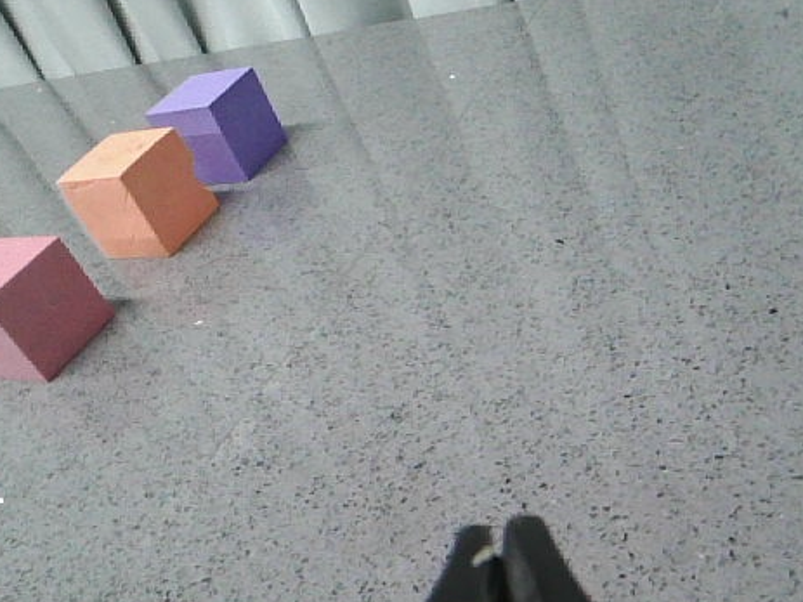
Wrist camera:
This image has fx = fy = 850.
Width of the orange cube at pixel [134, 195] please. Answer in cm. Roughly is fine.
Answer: Somewhere near 8 centimetres.
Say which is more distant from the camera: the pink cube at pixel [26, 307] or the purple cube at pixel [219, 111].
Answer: The more distant is the purple cube.
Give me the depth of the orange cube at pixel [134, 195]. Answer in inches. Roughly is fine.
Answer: I'd say 21 inches.
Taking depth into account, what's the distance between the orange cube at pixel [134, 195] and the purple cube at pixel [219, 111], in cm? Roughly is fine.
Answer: The distance is about 9 centimetres.
